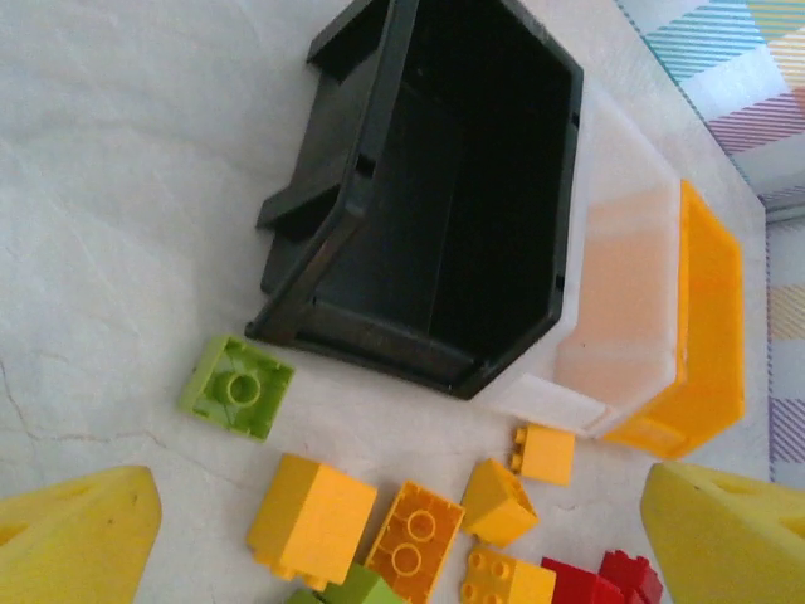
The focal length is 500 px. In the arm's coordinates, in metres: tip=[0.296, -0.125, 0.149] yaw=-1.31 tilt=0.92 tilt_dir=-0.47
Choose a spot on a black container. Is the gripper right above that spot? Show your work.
Black container: at (415, 267)
Spot straight below the gripper: (177, 443)
Offset right in the picture ~ 0.118 m
Offset up in the picture ~ 0.086 m
Picture right, in the arm's axes = (cos(yaw), sin(yaw)) = (cos(-1.31), sin(-1.31)) = (0.258, -0.966)
Picture up, in the arm's axes = (-sin(yaw), cos(yaw)) = (0.966, 0.258)
Move = offset right * picture right + offset up * picture up = 0.118 * (0.258, -0.966) + 0.086 * (0.966, 0.258) = (0.114, -0.092) m
Goal = tip + move = (0.296, -0.125) + (0.114, -0.092) = (0.410, -0.217) m
Length of the move = sqrt(0.114**2 + (-0.092)**2) = 0.146 m
Lined up (within 0.02 m)? 0.146 >= 0.02, so no
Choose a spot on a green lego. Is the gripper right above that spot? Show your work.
Green lego: at (235, 389)
Spot straight below the gripper: (177, 443)
Offset right in the picture ~ 0.015 m
Offset up in the picture ~ 0.021 m
Picture right, in the arm's axes = (cos(yaw), sin(yaw)) = (cos(-1.31), sin(-1.31)) = (0.258, -0.966)
Picture up, in the arm's axes = (-sin(yaw), cos(yaw)) = (0.966, 0.258)
Move = offset right * picture right + offset up * picture up = 0.015 * (0.258, -0.966) + 0.021 * (0.966, 0.258) = (0.024, -0.009) m
Goal = tip + move = (0.296, -0.125) + (0.024, -0.009) = (0.320, -0.134) m
Length of the move = sqrt(0.024**2 + (-0.009)**2) = 0.026 m
Lined up (within 0.02 m)? 0.026 >= 0.02, so no
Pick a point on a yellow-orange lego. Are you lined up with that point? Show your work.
Yellow-orange lego: at (311, 519)
Spot straight below the gripper: (177, 443)
Offset right in the picture ~ 0.042 m
Offset up in the picture ~ -0.029 m
Picture right, in the arm's axes = (cos(yaw), sin(yaw)) = (cos(-1.31), sin(-1.31)) = (0.258, -0.966)
Picture up, in the arm's axes = (-sin(yaw), cos(yaw)) = (0.966, 0.258)
Move = offset right * picture right + offset up * picture up = 0.042 * (0.258, -0.966) + (-0.029) * (0.966, 0.258) = (-0.017, -0.048) m
Goal = tip + move = (0.296, -0.125) + (-0.017, -0.048) = (0.279, -0.173) m
Length of the move = sqrt((-0.017)**2 + (-0.048)**2) = 0.051 m
Lined up (within 0.02 m)? 0.051 >= 0.02, so no
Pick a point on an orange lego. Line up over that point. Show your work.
Orange lego: at (501, 515)
Spot straight below the gripper: (177, 443)
Offset right in the picture ~ 0.161 m
Offset up in the picture ~ -0.047 m
Picture right, in the arm's axes = (cos(yaw), sin(yaw)) = (cos(-1.31), sin(-1.31)) = (0.258, -0.966)
Picture up, in the arm's axes = (-sin(yaw), cos(yaw)) = (0.966, 0.258)
Move = offset right * picture right + offset up * picture up = 0.161 * (0.258, -0.966) + (-0.047) * (0.966, 0.258) = (-0.004, -0.168) m
Goal = tip + move = (0.296, -0.125) + (-0.004, -0.168) = (0.292, -0.293) m
Length of the move = sqrt((-0.004)**2 + (-0.168)**2) = 0.168 m
Lined up before moving (within 0.02 m)? 0.168 >= 0.02, so no
